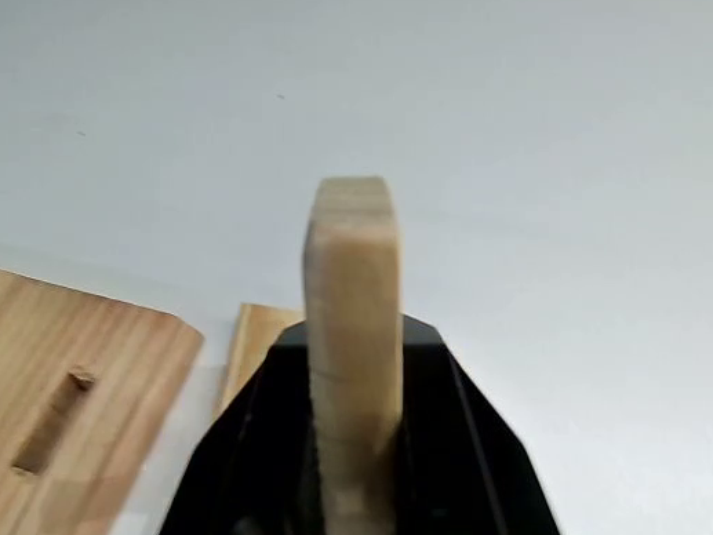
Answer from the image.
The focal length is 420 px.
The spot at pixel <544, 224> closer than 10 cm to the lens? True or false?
false
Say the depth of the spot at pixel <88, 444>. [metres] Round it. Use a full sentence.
The spot at pixel <88, 444> is at a depth of 0.15 m.
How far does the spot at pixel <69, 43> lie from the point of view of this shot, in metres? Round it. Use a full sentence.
Along the camera's viewing axis, the spot at pixel <69, 43> is 0.33 m out.
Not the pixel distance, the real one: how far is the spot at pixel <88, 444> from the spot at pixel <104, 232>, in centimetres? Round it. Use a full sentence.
Going straight from the spot at pixel <88, 444> to the spot at pixel <104, 232> covers 12 cm.
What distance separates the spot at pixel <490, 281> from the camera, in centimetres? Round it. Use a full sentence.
The spot at pixel <490, 281> sits 19 cm from the camera.
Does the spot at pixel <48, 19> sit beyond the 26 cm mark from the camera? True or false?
true
